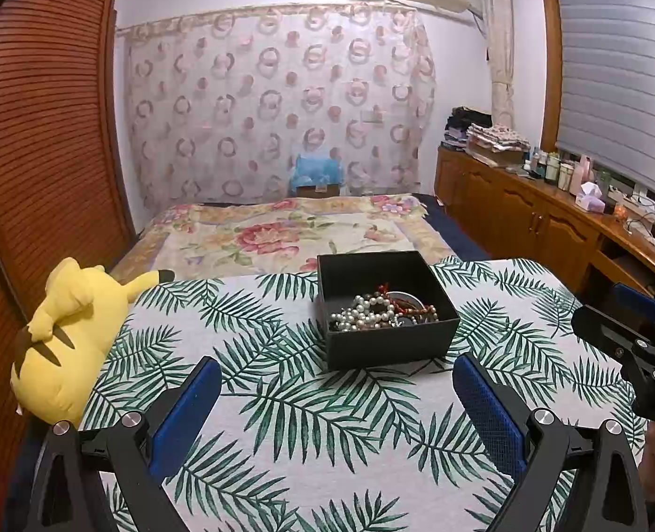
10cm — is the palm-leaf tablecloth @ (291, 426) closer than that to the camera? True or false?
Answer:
False
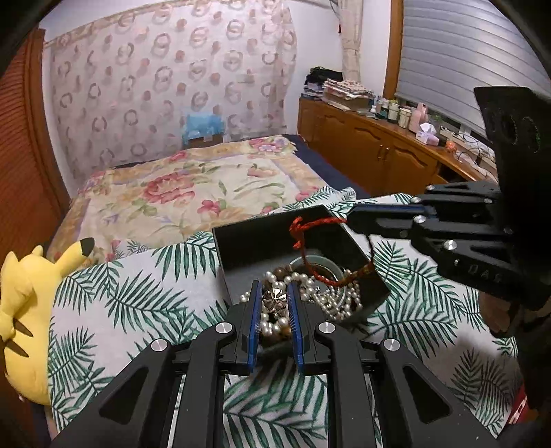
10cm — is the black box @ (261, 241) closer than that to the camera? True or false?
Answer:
False
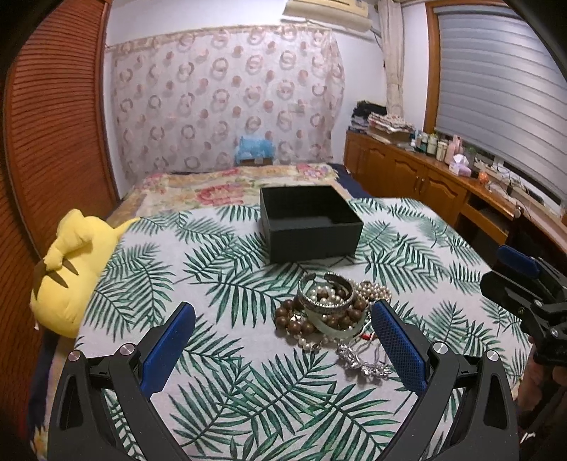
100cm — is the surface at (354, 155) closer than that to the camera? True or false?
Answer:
False
